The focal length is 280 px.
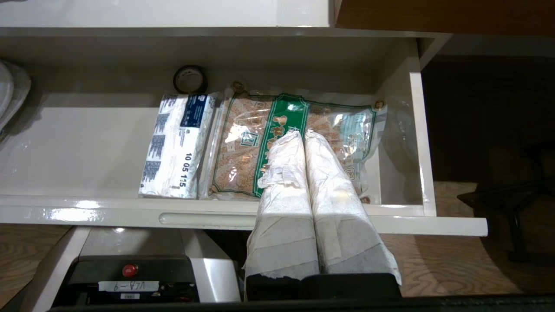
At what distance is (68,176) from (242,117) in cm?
33.6

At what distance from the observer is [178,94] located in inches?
19.87

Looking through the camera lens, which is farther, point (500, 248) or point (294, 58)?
point (500, 248)

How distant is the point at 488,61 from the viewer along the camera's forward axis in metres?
1.04

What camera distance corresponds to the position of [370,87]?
1.715 feet

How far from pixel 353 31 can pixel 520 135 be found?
38.66 inches

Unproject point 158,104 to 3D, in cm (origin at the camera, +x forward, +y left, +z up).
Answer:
(53.2, 23.3, 10.6)

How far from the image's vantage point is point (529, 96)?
39.24 inches

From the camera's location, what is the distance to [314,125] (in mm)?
493

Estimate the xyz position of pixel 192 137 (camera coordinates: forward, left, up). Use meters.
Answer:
(0.465, 0.146, 0.037)

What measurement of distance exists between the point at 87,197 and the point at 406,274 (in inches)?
33.90

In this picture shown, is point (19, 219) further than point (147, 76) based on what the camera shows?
No

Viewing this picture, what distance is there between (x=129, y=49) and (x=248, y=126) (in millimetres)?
244

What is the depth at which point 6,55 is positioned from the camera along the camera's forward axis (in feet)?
1.68

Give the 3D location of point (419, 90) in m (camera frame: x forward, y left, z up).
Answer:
(0.371, -0.189, 0.092)

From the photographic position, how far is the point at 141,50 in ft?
1.57

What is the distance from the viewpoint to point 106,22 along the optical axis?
33.9 cm

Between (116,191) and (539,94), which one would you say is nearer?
(116,191)

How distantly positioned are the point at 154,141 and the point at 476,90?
1.09 meters

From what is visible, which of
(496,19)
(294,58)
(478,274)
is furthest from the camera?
(478,274)

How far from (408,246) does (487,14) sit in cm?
72.1

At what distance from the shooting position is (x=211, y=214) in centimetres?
35.6

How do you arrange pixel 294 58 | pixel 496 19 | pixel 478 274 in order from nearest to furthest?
pixel 496 19, pixel 294 58, pixel 478 274
